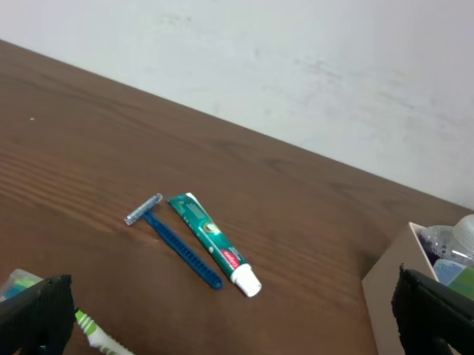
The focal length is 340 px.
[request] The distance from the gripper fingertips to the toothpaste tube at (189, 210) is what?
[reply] Around 268 millimetres.
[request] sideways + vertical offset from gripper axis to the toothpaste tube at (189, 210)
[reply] 42 millimetres to the left, 124 millimetres down.
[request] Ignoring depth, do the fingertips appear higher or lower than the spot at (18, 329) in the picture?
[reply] Higher.
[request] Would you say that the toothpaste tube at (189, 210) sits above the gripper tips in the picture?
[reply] Yes.
